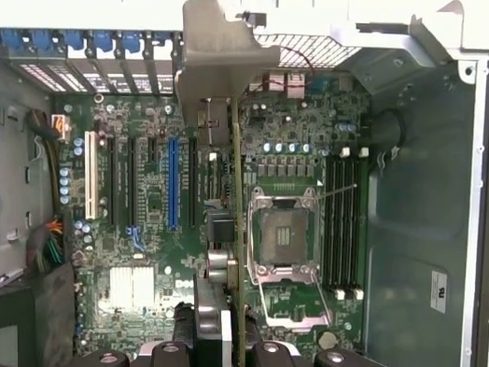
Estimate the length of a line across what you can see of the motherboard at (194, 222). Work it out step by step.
Actual size ~ 30.7 cm
Endpoints: (71, 230), (365, 213)
Apparent size = sqrt((365 - 71)**2 + (230 - 213)**2) = 294 px
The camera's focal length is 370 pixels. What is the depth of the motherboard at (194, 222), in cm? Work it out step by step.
Depth = focal length * actual size / apparent size = 370 * 30.7 / 294 = 38.6 cm
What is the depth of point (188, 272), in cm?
38.3
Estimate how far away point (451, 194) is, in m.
0.262
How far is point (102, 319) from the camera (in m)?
0.381
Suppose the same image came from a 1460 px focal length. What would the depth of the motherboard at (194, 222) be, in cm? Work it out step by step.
Depth = focal length * actual size / apparent size = 1460 * 30.7 / 294 = 152.5 cm
